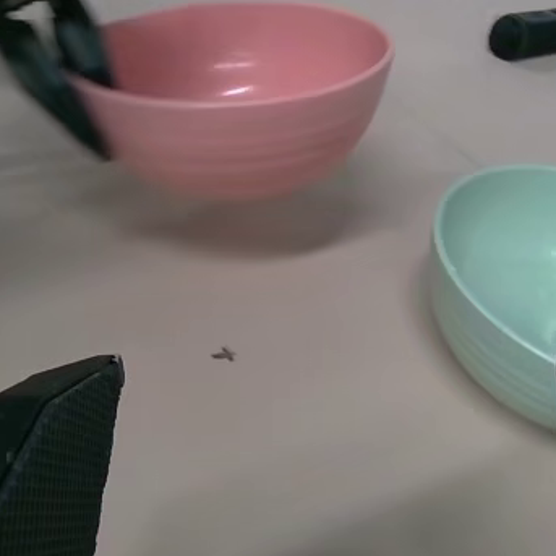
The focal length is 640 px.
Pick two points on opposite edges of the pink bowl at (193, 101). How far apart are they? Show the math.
Real span: about 11.9 cm
Edges: (85, 101), (380, 101)
Span in pixels = 380 - 85 = 295 px
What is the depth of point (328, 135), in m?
0.251
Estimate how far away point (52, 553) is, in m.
0.072
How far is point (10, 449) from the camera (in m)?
0.068
